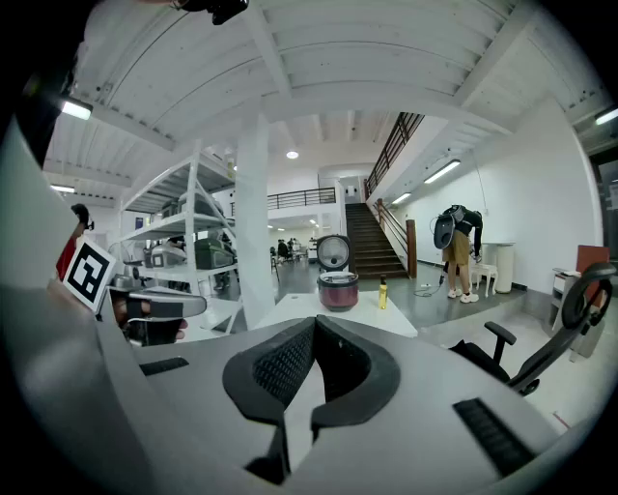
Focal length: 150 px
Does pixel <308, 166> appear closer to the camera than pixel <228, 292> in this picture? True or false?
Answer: false
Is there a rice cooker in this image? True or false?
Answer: true
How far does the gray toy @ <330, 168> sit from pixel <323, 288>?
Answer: gray toy not visible
